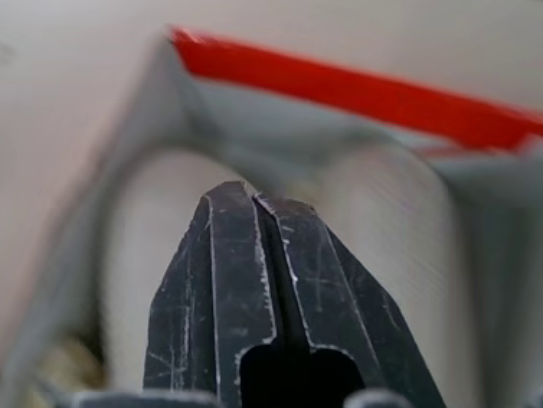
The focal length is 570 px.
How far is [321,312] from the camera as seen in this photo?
6.7 centimetres

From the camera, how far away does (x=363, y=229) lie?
0.619 ft

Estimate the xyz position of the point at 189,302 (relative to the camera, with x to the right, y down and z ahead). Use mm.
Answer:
(-10, 12, 68)

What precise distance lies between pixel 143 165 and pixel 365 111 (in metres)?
0.075

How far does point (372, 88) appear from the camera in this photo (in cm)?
17.8

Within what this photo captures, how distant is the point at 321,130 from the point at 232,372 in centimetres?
15.5

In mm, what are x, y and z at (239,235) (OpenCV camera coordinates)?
(-4, 4, 75)

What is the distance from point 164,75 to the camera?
0.192m

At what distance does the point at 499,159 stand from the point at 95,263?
5.18 inches

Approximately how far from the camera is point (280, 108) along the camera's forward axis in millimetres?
199

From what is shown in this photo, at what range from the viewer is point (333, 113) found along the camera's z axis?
0.195m

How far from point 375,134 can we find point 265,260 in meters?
0.137

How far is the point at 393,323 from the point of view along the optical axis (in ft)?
0.228

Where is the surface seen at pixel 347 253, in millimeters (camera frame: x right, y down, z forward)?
(10, 7, 78)

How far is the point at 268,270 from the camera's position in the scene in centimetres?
7.2

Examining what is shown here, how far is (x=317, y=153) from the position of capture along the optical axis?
21.9 centimetres
